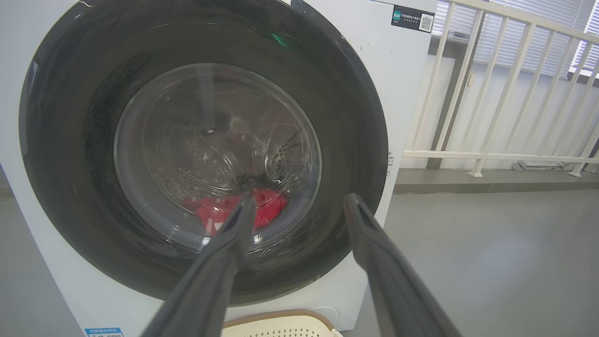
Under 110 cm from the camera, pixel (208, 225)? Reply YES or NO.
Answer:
YES
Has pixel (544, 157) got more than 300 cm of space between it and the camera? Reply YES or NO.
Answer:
NO
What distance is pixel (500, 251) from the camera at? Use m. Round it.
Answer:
0.99 m
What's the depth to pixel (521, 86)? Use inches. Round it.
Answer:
59 in
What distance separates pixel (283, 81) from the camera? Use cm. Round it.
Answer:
30 cm
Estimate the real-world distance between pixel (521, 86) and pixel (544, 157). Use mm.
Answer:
694 mm
